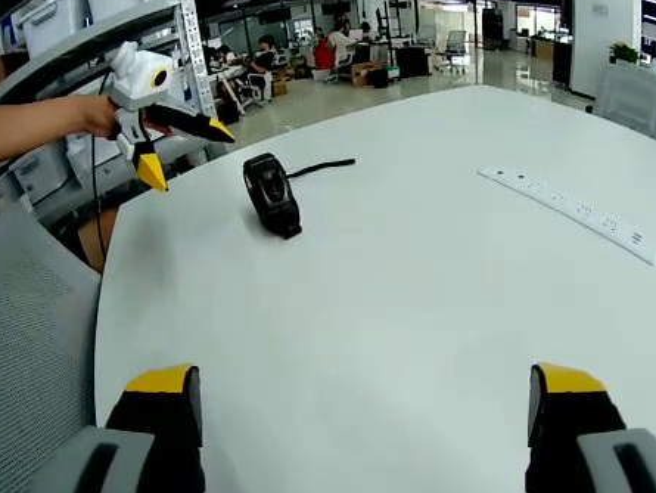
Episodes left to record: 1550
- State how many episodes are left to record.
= 1550 episodes
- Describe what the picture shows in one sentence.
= A large white table with a black device and a white power strip on it stands in an open office, with gripper fingers at the bottom edge and a hand holding another gripper at the left.
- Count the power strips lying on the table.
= One
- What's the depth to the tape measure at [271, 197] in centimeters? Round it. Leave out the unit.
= 35
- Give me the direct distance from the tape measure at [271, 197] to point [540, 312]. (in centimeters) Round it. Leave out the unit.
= 31
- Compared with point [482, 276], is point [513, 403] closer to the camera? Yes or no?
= Yes.
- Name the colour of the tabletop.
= The tabletop is white.
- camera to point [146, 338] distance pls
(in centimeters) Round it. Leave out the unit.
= 28
